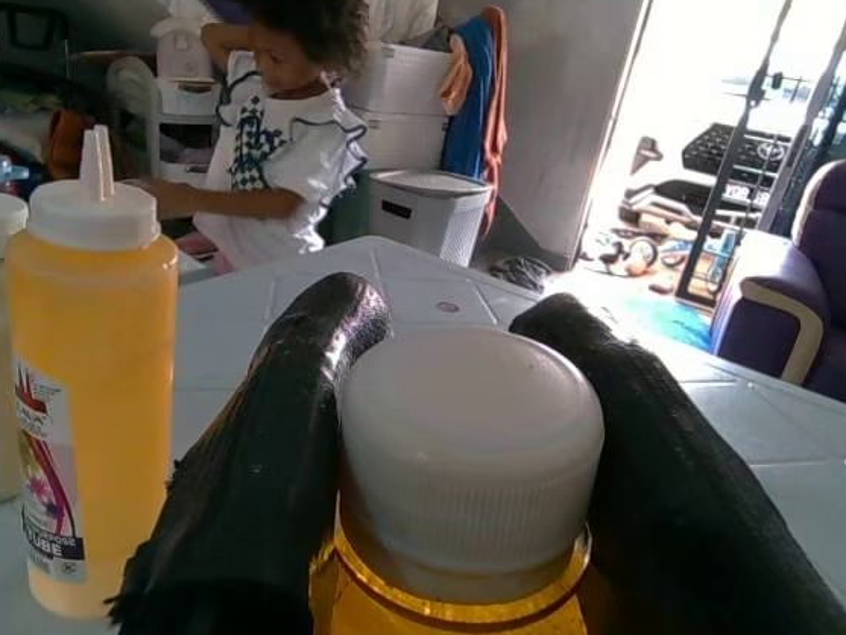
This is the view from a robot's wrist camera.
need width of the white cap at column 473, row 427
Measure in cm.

Approx. 2.6 centimetres

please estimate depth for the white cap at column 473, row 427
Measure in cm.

Approx. 6.2 centimetres

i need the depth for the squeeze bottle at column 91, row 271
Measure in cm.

Approx. 18.4 centimetres

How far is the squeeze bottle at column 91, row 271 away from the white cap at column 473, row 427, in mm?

Approx. 158 millimetres

